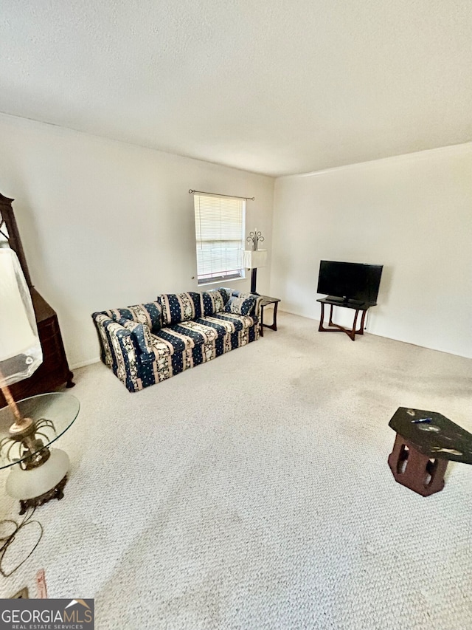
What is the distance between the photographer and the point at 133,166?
9.64ft

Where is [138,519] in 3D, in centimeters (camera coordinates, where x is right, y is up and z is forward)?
(-55, -114, 141)

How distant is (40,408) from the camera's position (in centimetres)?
158

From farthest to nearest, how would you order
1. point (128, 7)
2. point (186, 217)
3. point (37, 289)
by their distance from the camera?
point (186, 217), point (37, 289), point (128, 7)

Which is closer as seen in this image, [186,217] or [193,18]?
[193,18]

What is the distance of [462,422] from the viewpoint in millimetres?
2121

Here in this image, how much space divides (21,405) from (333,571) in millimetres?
1975

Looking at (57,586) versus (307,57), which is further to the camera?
(307,57)

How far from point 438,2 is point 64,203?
9.85 feet

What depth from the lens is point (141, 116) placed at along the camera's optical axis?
7.07ft

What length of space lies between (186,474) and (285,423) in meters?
0.87

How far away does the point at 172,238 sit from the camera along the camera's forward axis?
348cm

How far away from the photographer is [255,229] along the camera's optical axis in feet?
15.2

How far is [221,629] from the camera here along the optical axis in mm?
1008

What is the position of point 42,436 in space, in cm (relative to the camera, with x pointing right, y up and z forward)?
(-111, -69, 144)

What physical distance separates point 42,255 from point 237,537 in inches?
113

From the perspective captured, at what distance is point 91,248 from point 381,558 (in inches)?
134

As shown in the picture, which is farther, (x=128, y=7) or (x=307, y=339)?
(x=307, y=339)

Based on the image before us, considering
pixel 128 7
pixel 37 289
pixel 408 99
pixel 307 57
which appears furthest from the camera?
pixel 37 289

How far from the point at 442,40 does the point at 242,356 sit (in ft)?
9.60

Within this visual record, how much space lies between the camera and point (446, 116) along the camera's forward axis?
213 cm

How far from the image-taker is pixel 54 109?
2.06 metres

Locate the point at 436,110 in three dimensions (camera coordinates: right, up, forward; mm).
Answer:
(1600, 1632, 2016)
